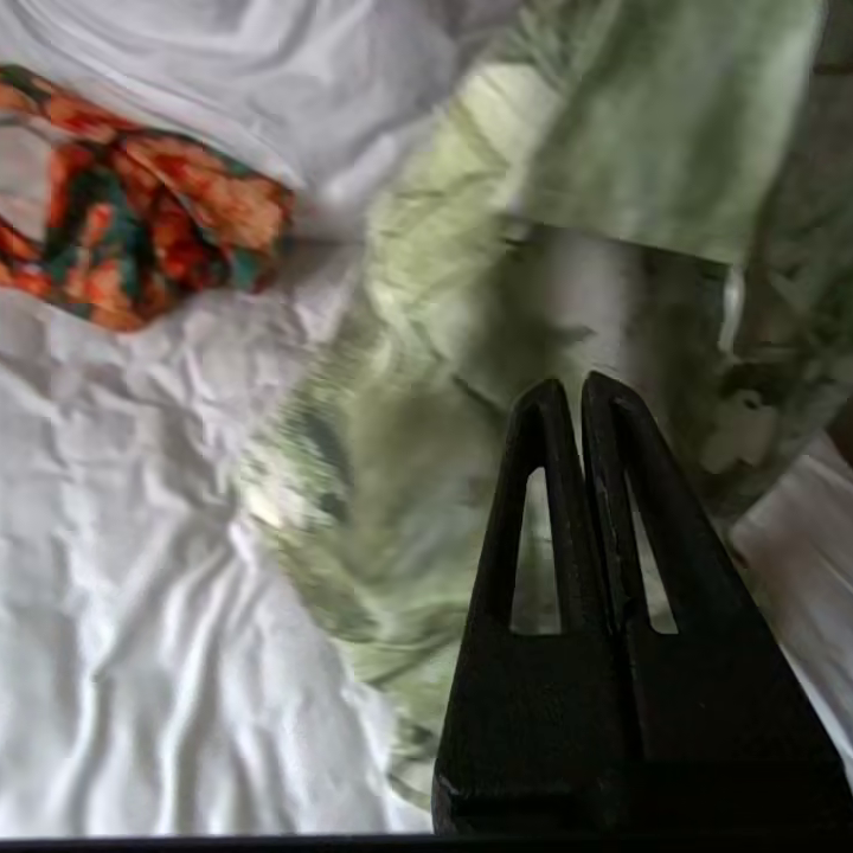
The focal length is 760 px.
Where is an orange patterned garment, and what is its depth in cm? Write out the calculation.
Location: (160, 220)
Edge pixels: (26, 290), (97, 106)
Apparent span = √((97 - 26)² + (290 - 106)²) = 197 px
Actual span ≈ 21.1 cm
Distance from the camera = focal length × actual span / apparent span = 760 × 21.1 / 197 = 81.4 cm
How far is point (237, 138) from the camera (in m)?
0.829
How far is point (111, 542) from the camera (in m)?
0.626
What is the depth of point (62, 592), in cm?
59.1
